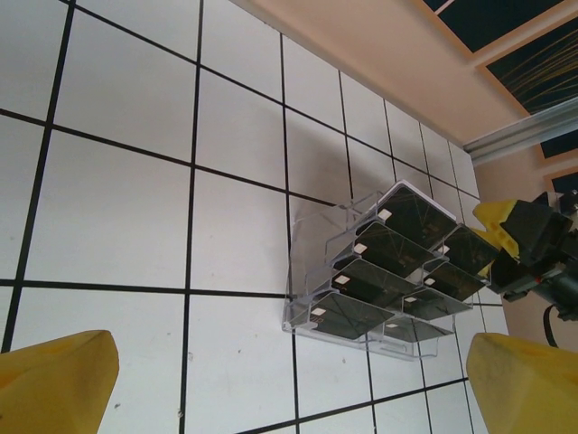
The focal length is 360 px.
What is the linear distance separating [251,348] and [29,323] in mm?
148

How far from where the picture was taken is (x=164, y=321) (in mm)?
241

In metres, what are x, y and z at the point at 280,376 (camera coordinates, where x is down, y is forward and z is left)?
(0.128, 0.289, 0.006)

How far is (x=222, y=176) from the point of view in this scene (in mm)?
304

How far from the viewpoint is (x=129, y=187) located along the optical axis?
0.817 ft

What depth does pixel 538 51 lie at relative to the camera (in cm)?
51.8

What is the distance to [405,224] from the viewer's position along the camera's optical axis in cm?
28.8

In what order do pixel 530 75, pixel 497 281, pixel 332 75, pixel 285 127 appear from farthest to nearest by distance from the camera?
pixel 530 75, pixel 332 75, pixel 497 281, pixel 285 127

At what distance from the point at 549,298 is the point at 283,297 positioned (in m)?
0.28

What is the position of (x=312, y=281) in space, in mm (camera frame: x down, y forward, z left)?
(54, 308, -21)

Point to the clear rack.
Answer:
[307,262]

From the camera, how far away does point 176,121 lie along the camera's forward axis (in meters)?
0.29

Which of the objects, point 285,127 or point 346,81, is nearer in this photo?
point 285,127

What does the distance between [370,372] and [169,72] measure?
0.34 m

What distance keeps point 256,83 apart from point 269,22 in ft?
0.31

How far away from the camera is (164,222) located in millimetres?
259

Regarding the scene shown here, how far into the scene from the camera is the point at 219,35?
1.128 ft

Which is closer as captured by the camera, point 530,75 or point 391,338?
point 391,338
